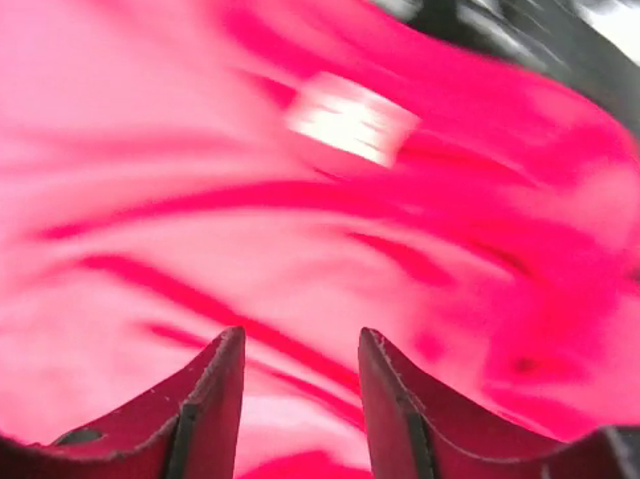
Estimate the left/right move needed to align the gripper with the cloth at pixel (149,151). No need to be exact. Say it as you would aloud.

seven centimetres left

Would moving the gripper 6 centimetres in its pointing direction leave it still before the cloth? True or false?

true

